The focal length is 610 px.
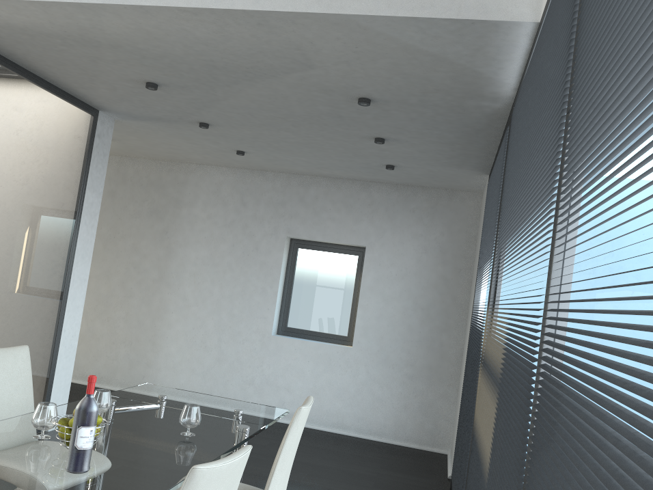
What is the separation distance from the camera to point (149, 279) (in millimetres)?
6970

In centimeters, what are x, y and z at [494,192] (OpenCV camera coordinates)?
(115, -36, 414)

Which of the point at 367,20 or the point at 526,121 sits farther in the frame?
the point at 367,20

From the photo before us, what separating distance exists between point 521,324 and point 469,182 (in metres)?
3.98

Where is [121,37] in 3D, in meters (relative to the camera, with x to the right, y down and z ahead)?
(-1.14, -1.15, 3.36)

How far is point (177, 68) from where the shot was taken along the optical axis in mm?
3760

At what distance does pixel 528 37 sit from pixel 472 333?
263 centimetres

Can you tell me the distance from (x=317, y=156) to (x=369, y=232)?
124cm

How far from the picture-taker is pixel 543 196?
1.79 m

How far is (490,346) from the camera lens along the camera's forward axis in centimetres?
291

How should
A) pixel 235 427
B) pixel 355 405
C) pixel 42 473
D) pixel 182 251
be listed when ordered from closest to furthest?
1. pixel 42 473
2. pixel 235 427
3. pixel 355 405
4. pixel 182 251

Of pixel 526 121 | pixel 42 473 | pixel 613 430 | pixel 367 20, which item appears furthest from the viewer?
pixel 367 20

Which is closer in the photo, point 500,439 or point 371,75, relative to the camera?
point 500,439

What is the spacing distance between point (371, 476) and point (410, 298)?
200 cm

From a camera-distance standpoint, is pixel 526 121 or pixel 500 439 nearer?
pixel 500 439

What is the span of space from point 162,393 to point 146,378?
11.6ft

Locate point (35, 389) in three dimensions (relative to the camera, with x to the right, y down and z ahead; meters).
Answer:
(-2.29, 1.13, 4.73)

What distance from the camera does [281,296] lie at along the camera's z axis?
6815mm

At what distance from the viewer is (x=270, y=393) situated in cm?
657

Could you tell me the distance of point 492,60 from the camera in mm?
2988

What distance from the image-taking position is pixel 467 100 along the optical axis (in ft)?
11.8

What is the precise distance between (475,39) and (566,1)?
107 cm

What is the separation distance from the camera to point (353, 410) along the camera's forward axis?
6.38m
